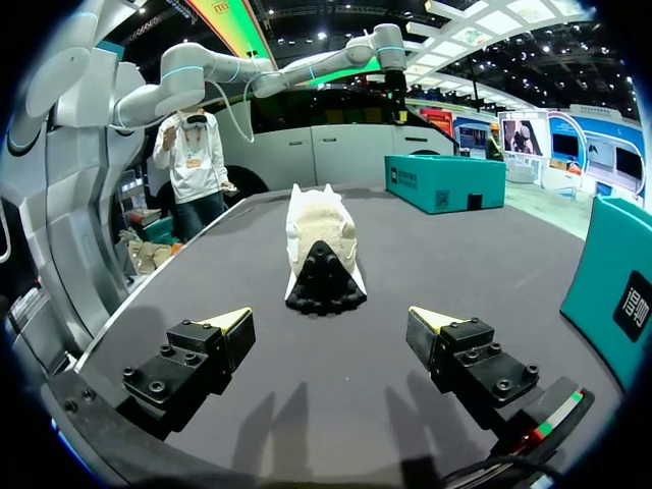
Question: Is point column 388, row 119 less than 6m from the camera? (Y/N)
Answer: Y

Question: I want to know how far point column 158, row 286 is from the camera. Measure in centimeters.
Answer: around 29.0cm

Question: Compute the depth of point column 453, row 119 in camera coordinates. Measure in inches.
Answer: around 178.7in

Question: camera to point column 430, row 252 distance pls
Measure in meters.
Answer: around 0.327m

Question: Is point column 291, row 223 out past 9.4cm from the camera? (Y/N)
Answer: Y

